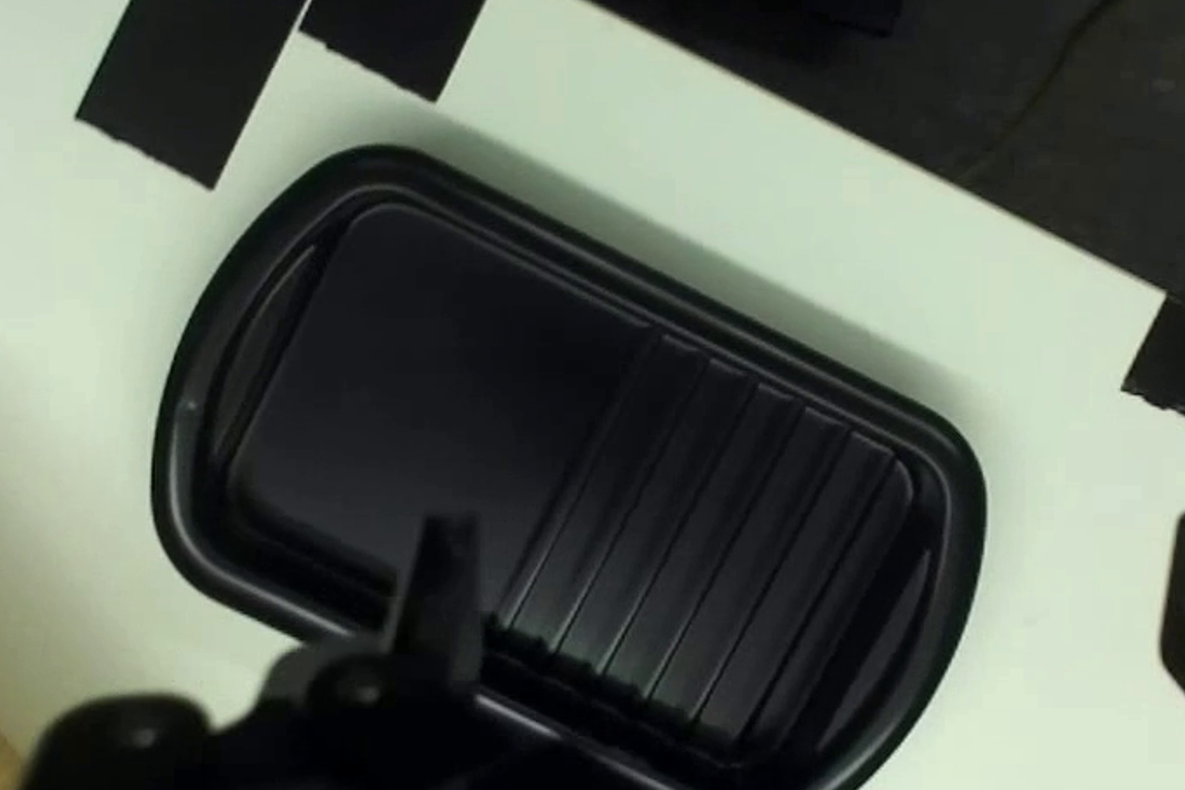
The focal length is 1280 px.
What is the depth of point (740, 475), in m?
0.418
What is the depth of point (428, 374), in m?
0.414
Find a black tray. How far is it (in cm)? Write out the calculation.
Location: (425, 336)
Edge pixels: (194, 314), (937, 686)
Size in the image = sqrt((937 - 194)^2 + (686 - 314)^2) = 831 px
True size: about 25.7 cm
Distance = focal length * true size / size in the image = 1280 * 25.7 / 831 = 39.6 cm
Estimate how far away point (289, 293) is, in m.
0.392
